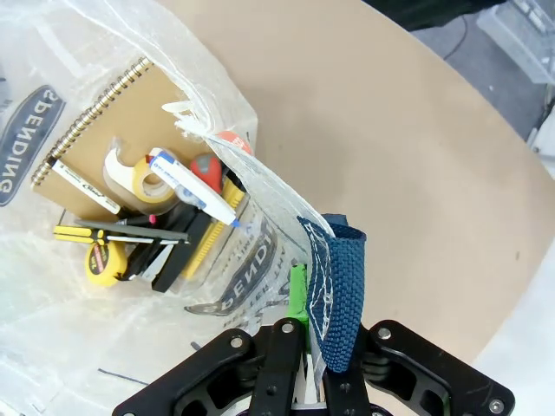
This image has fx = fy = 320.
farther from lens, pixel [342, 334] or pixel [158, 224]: pixel [158, 224]
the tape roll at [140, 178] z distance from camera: 207 millimeters
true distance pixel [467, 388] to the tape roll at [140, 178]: 216 millimeters
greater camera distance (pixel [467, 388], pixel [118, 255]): pixel [118, 255]
